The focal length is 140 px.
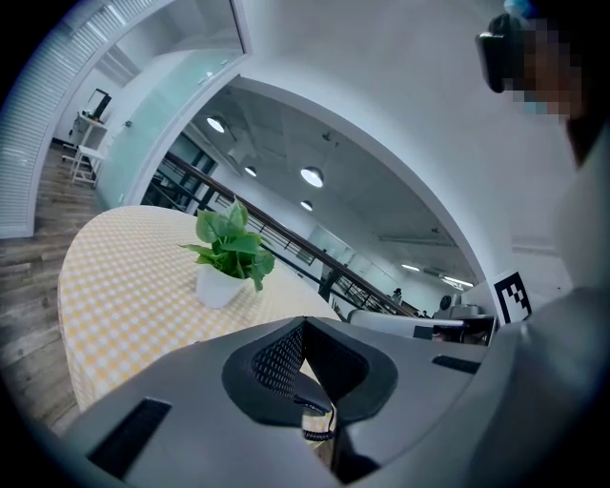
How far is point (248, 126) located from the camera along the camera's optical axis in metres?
3.55

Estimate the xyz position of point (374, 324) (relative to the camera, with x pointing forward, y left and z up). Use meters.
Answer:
(0.102, -0.058, -0.066)

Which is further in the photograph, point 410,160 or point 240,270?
point 410,160

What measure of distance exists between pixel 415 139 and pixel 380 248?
4.87 meters

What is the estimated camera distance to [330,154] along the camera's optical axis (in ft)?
10.39

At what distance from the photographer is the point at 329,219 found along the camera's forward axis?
17.353ft

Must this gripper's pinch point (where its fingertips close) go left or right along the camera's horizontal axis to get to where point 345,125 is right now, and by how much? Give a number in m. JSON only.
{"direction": "right", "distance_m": 0.397}

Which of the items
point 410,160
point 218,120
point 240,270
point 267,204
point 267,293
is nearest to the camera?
point 240,270

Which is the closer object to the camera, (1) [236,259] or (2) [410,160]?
(1) [236,259]

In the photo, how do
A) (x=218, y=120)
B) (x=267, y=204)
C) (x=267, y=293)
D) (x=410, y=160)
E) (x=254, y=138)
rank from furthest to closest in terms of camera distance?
(x=267, y=204) > (x=254, y=138) > (x=218, y=120) > (x=410, y=160) > (x=267, y=293)

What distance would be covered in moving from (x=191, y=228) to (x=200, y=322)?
0.49 meters

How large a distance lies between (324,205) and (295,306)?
5053 mm

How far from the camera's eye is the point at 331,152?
3.09 meters

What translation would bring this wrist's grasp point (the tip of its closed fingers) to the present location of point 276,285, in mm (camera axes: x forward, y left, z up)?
(477, 119, -119)

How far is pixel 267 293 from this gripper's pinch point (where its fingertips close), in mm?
404

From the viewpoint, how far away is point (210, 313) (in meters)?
0.24

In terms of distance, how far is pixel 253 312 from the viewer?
1.100ft

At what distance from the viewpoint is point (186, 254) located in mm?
353

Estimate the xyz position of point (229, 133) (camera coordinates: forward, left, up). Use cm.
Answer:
(323.8, 210.4, 315.1)

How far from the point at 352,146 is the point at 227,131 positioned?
3.35 metres

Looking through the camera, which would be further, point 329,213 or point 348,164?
point 329,213

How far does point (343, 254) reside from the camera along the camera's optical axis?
18.658 feet

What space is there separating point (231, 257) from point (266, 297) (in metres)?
0.26

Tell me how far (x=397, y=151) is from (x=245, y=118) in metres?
4.37

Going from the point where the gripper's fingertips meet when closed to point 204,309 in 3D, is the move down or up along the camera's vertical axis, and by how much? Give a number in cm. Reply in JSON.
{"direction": "down", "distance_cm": 7.6}

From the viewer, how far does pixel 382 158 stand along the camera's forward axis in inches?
48.49

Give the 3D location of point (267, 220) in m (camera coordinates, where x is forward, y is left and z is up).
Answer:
(1.134, 0.290, 0.192)
